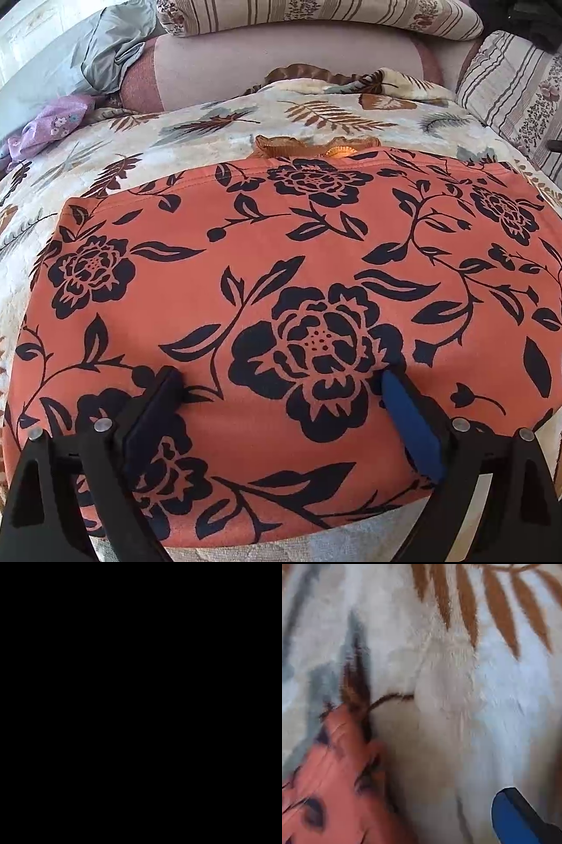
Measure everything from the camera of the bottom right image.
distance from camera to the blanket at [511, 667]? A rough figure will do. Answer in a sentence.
That's 6 in.
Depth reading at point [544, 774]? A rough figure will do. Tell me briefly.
Approximately 5 in.
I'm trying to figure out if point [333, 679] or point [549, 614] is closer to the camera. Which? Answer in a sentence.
I'd say point [549, 614].
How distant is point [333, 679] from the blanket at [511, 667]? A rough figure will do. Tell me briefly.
Just about 5 in.
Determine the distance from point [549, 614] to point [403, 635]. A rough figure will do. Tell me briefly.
Roughly 3 in in a straight line.
